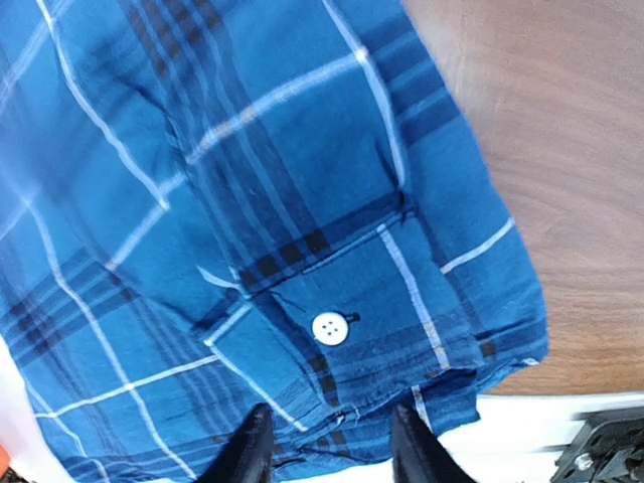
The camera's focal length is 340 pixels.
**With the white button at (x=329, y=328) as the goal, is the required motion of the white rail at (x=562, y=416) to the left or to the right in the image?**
Left.

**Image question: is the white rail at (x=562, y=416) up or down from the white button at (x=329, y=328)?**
Down.

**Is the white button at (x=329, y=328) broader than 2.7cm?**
No.

